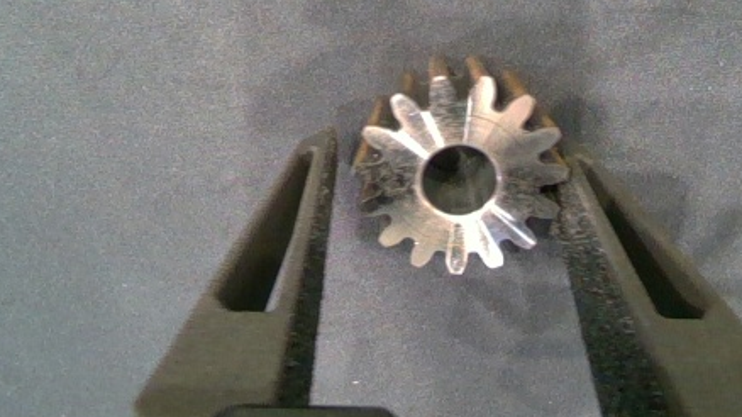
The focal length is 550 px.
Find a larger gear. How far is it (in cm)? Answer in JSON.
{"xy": [468, 173], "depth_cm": 11.6}
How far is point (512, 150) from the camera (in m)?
0.11
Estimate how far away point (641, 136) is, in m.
0.13
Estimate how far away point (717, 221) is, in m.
0.14
